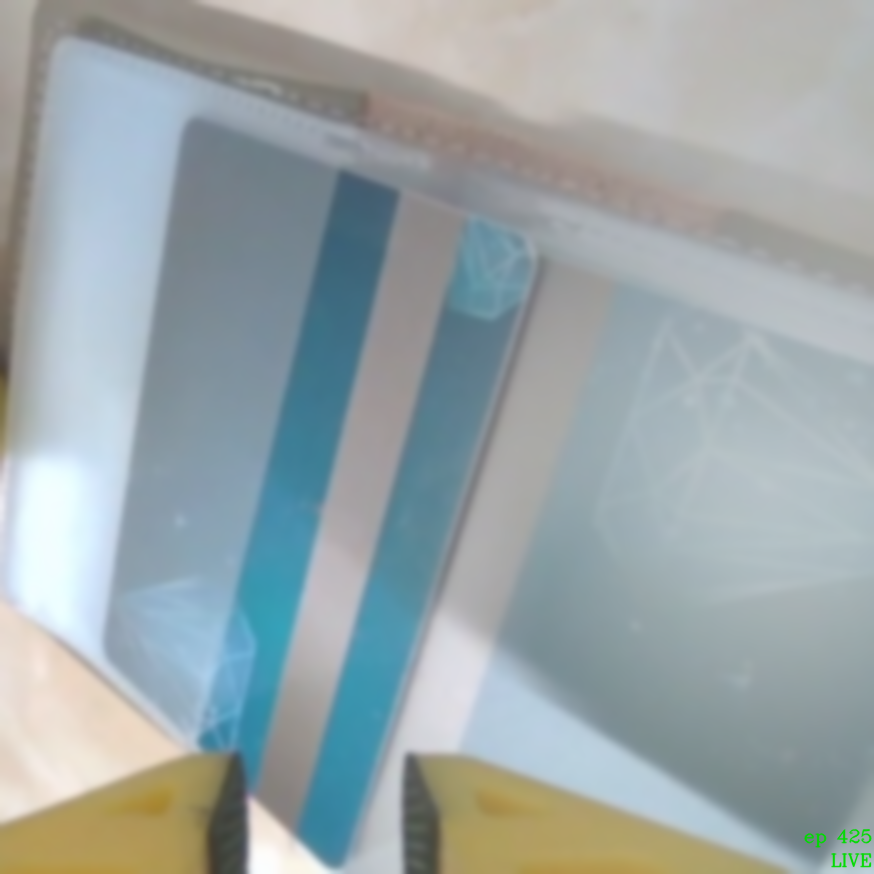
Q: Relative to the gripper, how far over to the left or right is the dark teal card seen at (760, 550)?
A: 41 millimeters right
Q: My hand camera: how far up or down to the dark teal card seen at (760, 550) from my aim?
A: 23 millimeters up
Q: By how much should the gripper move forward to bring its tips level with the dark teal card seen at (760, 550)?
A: 8 millimeters
